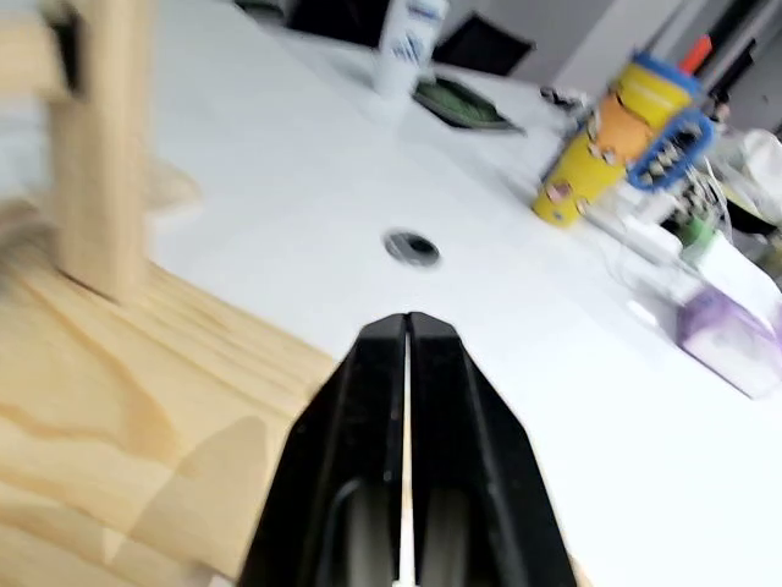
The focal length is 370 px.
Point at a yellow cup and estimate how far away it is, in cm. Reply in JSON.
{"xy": [650, 92], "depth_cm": 39.2}
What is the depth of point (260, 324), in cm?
20.0
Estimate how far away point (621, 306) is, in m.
0.423
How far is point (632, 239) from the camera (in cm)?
55.4
